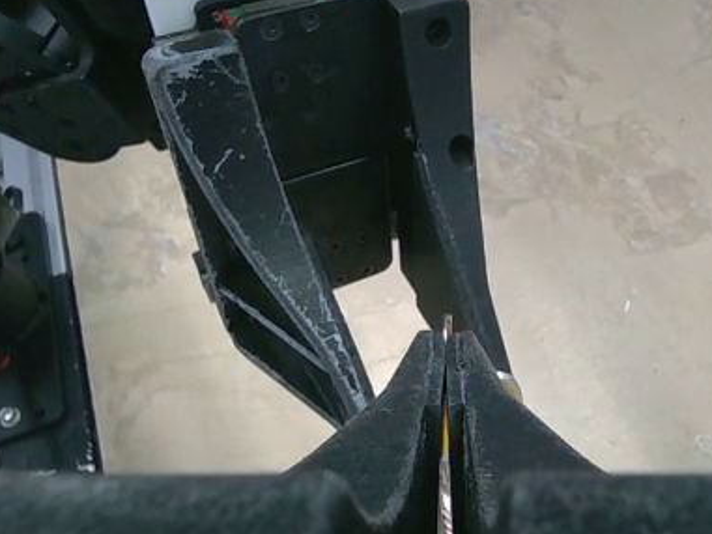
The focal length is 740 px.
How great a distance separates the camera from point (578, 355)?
50.0 cm

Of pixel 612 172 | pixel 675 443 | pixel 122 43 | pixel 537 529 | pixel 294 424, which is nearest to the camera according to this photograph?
pixel 537 529

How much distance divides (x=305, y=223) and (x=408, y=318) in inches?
12.58

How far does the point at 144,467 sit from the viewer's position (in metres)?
0.509

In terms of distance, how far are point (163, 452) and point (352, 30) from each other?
389 millimetres

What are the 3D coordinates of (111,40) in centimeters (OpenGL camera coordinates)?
(-8.5, 8.0, -27.0)

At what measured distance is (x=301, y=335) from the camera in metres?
0.202

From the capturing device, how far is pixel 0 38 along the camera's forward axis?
0.901 ft

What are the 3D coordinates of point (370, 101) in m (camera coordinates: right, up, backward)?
(0.005, 0.047, -0.212)

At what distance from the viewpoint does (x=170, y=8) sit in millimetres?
192

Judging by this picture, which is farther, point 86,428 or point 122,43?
point 86,428

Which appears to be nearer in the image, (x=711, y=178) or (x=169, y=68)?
(x=169, y=68)

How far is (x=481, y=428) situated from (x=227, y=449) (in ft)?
1.441

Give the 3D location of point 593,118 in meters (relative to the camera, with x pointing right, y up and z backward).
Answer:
(0.207, 0.130, -0.620)

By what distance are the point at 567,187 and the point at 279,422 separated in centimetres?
29.0

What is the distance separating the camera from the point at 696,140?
588 millimetres

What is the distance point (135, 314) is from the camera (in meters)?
0.581

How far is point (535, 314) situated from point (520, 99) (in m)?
0.223

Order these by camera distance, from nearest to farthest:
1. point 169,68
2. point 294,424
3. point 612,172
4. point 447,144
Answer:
point 169,68 → point 447,144 → point 294,424 → point 612,172

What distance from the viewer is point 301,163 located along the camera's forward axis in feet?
0.708

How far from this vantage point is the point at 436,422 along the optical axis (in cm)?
9.7

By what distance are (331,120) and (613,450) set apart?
1.121ft
